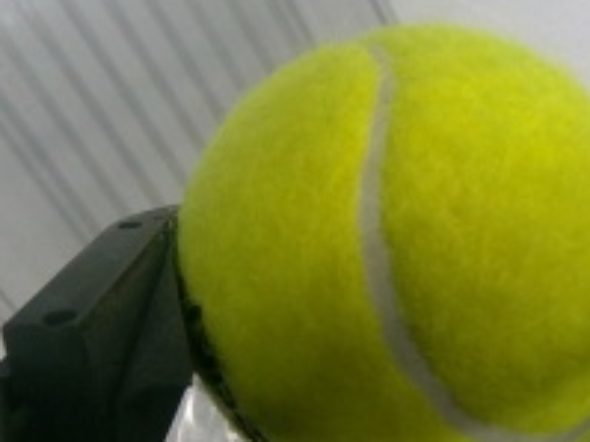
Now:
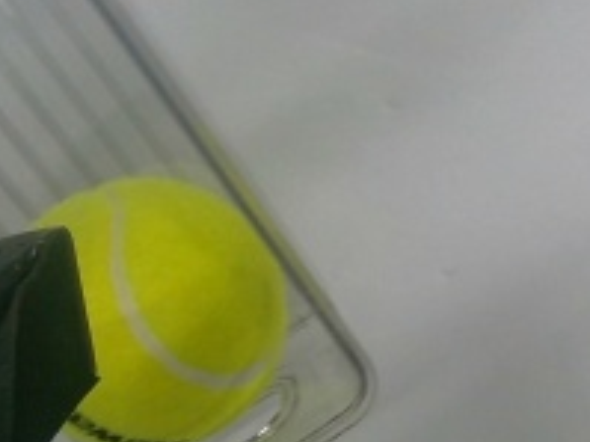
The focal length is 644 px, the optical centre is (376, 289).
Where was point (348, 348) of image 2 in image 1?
hidden
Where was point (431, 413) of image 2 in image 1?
hidden
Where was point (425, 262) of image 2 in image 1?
hidden
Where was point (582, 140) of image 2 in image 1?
out of view
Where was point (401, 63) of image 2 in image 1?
[494, 13]
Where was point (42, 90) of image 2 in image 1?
[171, 7]
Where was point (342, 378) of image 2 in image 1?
hidden
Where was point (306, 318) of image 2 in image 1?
hidden
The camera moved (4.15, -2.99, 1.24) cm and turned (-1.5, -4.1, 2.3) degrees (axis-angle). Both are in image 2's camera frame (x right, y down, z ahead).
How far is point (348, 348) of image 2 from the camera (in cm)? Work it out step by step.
Match in image 1: hidden, so can't triangulate
Estimated depth ≈ 21.0 cm
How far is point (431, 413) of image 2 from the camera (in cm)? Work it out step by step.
Match in image 1: hidden, so can't triangulate
Estimated depth ≈ 22.2 cm
